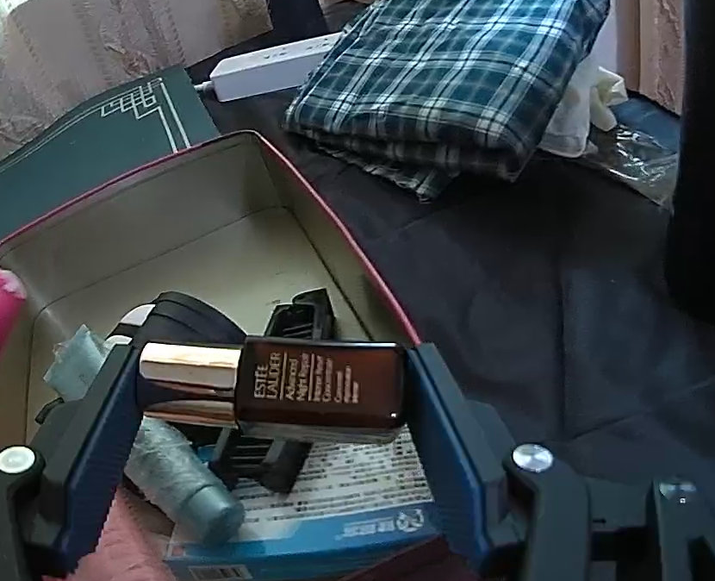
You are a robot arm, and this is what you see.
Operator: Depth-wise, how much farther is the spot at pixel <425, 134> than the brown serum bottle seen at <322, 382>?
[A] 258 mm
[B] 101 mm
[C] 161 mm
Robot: C
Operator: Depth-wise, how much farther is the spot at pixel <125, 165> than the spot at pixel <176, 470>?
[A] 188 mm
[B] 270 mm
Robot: B
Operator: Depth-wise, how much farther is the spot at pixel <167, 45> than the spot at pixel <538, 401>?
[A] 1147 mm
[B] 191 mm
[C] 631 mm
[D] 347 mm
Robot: D
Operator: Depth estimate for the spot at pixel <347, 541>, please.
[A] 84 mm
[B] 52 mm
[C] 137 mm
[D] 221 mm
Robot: C
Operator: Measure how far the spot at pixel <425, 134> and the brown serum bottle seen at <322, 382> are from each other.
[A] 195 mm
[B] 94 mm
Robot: A
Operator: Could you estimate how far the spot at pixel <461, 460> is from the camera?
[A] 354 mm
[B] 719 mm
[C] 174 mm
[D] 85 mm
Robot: D
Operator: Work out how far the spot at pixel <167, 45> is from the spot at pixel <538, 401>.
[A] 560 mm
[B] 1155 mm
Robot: A
